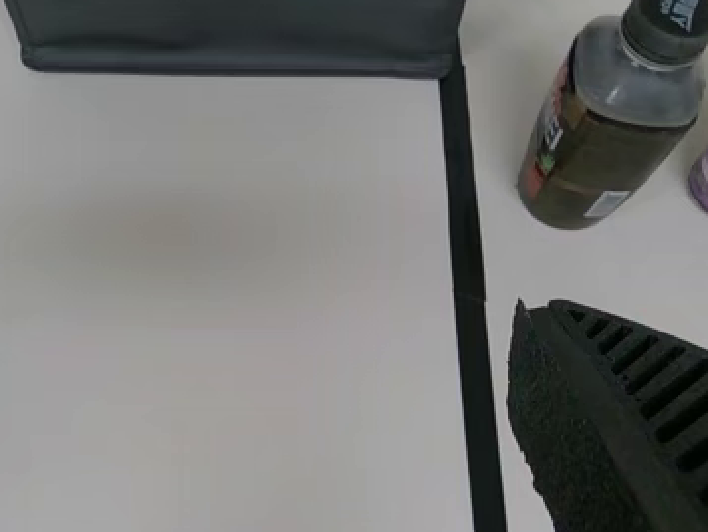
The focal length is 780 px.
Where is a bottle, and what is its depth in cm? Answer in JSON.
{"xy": [625, 96], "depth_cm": 38.2}
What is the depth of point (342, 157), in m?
0.516
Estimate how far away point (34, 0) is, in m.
0.498
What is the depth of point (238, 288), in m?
0.475
